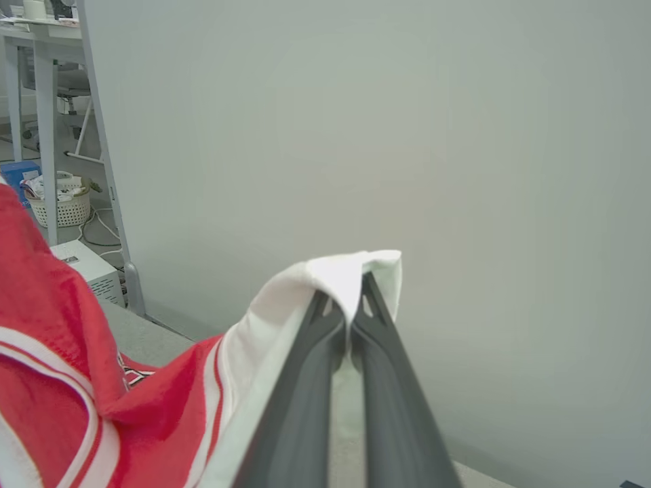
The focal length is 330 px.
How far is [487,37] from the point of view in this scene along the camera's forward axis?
1.162ft

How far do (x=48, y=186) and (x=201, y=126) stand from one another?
3.150 ft

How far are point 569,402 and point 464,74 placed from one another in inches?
19.38

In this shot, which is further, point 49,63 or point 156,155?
point 49,63

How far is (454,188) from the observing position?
436 mm

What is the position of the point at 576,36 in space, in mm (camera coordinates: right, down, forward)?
(252, -209, 318)

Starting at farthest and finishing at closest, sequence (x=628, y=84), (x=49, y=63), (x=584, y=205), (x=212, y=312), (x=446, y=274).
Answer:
(x=49, y=63), (x=212, y=312), (x=446, y=274), (x=584, y=205), (x=628, y=84)

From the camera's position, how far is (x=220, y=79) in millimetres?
543

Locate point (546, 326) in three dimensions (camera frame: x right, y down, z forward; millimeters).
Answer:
(308, 115, 452)

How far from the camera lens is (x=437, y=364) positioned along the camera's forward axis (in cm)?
56.8

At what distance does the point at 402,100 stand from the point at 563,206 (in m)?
0.23

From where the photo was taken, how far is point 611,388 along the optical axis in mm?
444

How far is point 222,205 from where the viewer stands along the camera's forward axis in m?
0.66

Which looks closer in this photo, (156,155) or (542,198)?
(542,198)

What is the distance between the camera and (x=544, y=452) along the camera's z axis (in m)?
0.54

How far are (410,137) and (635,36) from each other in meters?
0.24

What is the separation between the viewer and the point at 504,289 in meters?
0.46
